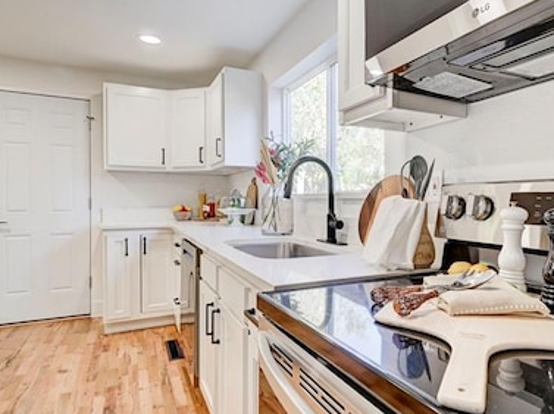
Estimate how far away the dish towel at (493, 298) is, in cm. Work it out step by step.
Edge pixels: (437, 305), (545, 306)
True size: about 18.6 cm
Apparent size = sqrt((545 - 437)^2 + (306 - 305)^2) = 108 px
Focal length: about 380 px
Distance = focal length * true size / apparent size = 380 * 18.6 / 108 = 65.4 cm
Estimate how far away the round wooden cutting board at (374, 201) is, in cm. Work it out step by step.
Edge pixels: (357, 235), (413, 183)
True size: about 29.1 cm
Apparent size = sqrt((413 - 357)^2 + (235 - 183)^2) = 76 px
Distance = focal length * true size / apparent size = 380 * 29.1 / 76 = 145.5 cm
